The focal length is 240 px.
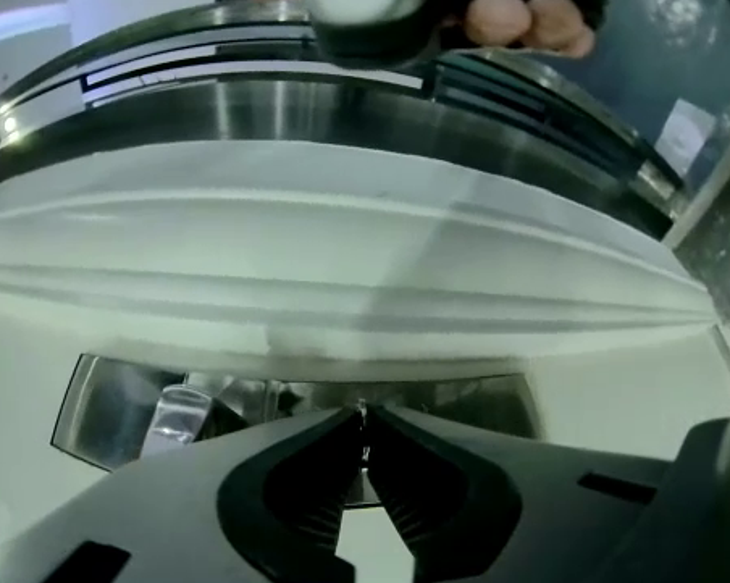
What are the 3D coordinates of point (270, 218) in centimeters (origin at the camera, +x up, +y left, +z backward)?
(4.9, 6.4, -15.4)

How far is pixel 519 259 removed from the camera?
183 millimetres

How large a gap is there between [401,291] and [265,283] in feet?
0.270

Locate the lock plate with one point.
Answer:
(126, 406)

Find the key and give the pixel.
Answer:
(362, 441)

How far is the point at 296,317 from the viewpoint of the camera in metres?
0.131

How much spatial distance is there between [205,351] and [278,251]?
0.076 metres

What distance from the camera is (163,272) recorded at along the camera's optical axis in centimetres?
12.7

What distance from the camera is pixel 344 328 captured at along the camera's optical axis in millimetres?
134

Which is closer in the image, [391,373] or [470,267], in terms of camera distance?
[391,373]

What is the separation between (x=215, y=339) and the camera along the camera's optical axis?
126 millimetres

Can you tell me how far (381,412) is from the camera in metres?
0.099

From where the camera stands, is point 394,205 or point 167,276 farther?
point 394,205

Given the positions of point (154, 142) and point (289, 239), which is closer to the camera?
point (289, 239)

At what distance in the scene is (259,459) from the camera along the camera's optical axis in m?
0.060

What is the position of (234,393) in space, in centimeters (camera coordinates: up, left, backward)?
(-5.4, 6.8, -11.3)

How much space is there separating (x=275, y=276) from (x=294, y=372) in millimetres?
57

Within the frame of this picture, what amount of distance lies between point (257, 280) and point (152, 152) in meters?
0.329

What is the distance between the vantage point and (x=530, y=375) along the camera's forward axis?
15.6cm
